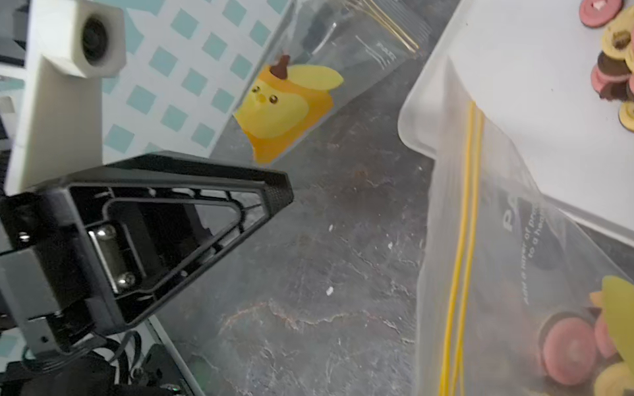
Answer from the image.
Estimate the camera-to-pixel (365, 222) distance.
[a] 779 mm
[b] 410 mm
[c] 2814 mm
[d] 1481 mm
b
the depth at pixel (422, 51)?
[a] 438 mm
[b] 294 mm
a
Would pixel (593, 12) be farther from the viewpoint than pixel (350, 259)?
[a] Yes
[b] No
b
